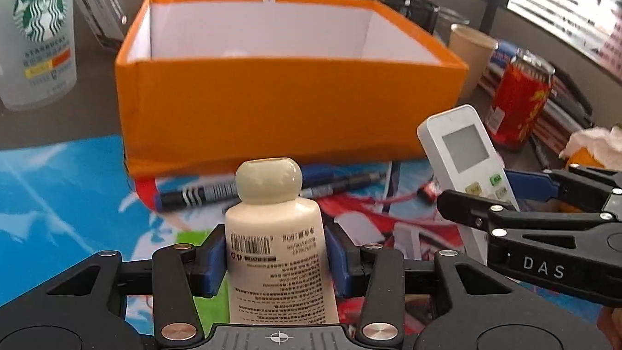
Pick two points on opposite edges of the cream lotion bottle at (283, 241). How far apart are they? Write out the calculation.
Physical size ≈ 3.6 cm
Endpoints: (227, 245), (324, 239)
Size in pixels = sqrt((324 - 227)^2 + (245 - 239)^2) = 97 px
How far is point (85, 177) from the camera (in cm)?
25.6
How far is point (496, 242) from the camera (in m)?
0.132
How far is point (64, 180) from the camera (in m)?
0.249
